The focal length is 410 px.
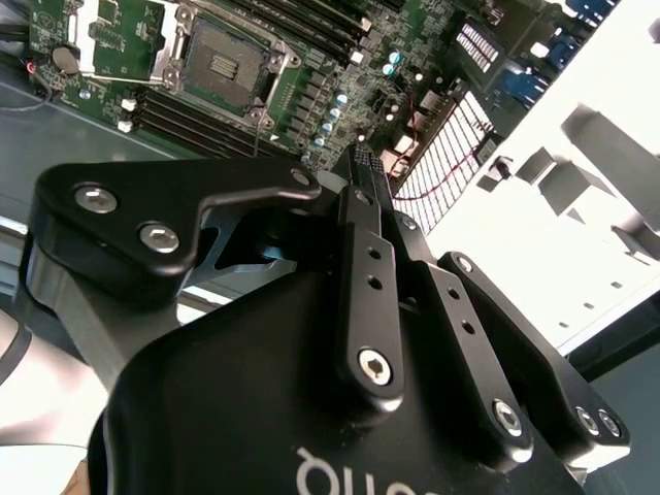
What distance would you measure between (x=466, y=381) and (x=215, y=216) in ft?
0.21

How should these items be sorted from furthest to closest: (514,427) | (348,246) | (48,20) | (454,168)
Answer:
(48,20), (454,168), (348,246), (514,427)

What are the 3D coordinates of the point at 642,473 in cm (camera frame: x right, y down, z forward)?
(124.0, 89.6, 159.2)

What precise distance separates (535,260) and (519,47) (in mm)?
303

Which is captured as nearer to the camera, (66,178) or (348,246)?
(66,178)

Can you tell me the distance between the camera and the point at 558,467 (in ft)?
0.26

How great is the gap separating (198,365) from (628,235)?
1.546ft

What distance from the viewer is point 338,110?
0.33 metres

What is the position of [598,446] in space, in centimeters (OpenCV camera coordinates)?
(5.6, 4.1, 8.3)

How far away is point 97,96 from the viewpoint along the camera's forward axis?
1.107 feet

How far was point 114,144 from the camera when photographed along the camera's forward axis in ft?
1.11

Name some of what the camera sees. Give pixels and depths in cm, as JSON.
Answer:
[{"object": "socket", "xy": [222, 64], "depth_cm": 31.5}]

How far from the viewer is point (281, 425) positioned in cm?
6.1

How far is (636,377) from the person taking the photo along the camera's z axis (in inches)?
67.81

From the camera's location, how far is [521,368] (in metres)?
0.10

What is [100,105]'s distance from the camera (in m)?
0.34

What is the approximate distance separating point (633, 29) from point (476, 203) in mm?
92

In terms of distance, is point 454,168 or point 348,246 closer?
point 348,246
